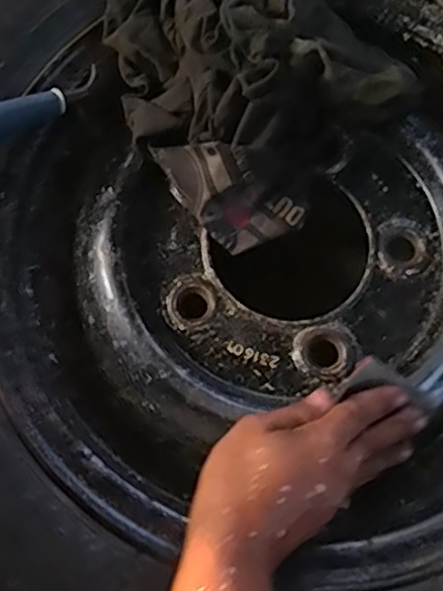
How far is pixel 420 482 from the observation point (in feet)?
1.545

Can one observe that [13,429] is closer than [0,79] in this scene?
Yes

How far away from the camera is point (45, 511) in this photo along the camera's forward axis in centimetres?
40.1

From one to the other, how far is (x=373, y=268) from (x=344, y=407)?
0.389 feet

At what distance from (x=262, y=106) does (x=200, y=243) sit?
10.8 centimetres

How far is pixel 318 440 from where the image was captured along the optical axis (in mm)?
382

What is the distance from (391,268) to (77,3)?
307mm

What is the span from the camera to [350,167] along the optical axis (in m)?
0.504

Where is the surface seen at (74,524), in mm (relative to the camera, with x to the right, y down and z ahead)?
(-89, 138, 404)

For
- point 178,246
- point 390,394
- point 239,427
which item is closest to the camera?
point 239,427

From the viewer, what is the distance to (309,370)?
0.466 meters

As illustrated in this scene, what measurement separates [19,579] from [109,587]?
0.168 feet

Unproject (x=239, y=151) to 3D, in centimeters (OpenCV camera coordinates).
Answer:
(1.1, -9.5, 43.2)

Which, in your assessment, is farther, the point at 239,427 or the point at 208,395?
the point at 208,395

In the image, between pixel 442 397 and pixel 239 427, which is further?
pixel 442 397

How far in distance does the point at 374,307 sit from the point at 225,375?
11.6 cm

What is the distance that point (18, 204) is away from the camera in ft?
1.547

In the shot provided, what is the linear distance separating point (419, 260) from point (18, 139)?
30.3 centimetres

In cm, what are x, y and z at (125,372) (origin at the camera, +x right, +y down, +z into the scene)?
(-6.6, 5.3, 45.7)

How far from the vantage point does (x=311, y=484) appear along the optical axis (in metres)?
0.374

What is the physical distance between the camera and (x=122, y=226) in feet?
1.544

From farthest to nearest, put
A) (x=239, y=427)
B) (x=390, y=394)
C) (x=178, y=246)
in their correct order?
(x=178, y=246)
(x=390, y=394)
(x=239, y=427)

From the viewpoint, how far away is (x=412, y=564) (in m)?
0.419
